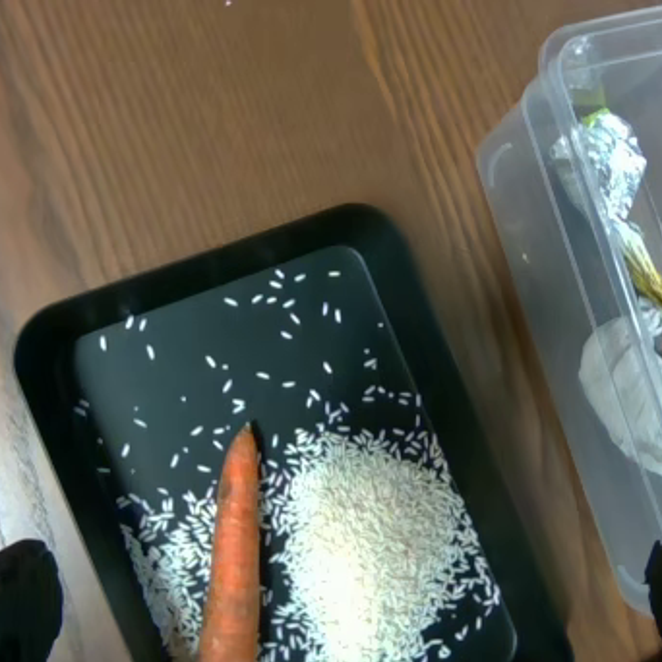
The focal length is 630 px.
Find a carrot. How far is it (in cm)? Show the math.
Location: (233, 608)
Edge pixels: (211, 558), (257, 564)
Span in pixels = sqrt((257 - 211)^2 + (564 - 558)^2) = 46 px
Actual span: about 2.2 cm
Distance from the camera = focal length * actual span / span in pixels = 630 * 2.2 / 46 = 30.1 cm
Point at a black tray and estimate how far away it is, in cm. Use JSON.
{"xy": [163, 390], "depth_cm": 30.9}
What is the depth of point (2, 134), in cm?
30.3
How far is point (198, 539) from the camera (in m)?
0.30
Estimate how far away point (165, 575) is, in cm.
30.0
